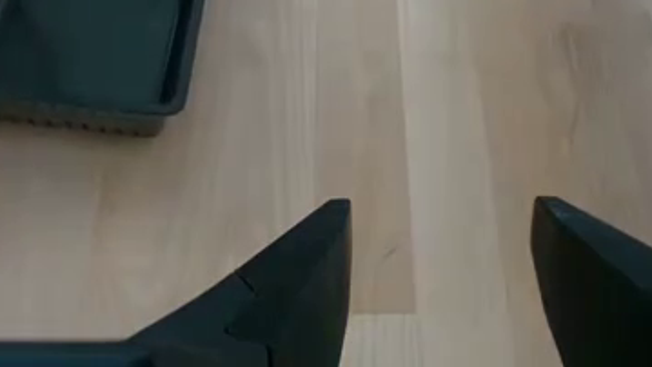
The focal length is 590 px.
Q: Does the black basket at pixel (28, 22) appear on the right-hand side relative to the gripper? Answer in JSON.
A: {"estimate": false}
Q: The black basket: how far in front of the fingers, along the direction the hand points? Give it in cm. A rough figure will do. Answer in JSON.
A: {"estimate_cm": 18}
